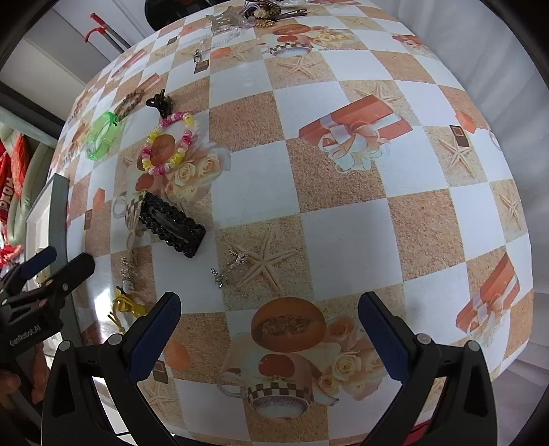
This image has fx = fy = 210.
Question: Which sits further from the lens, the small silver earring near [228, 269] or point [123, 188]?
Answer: point [123, 188]

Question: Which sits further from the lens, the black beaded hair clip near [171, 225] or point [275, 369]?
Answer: black beaded hair clip near [171, 225]

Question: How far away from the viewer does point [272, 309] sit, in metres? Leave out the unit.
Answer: 0.142

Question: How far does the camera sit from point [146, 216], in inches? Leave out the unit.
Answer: 6.6

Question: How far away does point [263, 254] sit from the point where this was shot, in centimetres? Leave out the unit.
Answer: 15.0

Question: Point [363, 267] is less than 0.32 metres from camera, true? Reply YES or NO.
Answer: YES

